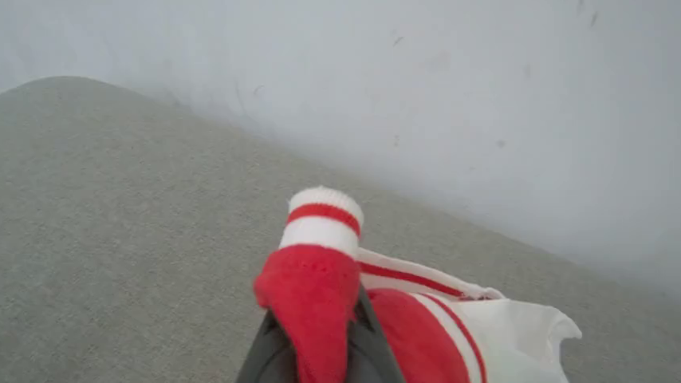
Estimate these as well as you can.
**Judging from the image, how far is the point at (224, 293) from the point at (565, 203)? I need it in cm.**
About 41.6 cm.

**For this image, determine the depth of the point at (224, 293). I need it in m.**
Roughly 0.305 m.

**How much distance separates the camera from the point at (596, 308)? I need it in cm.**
Roughly 35.7 cm from the viewpoint.

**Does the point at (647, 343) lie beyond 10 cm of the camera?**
yes

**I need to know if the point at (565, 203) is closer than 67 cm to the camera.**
yes

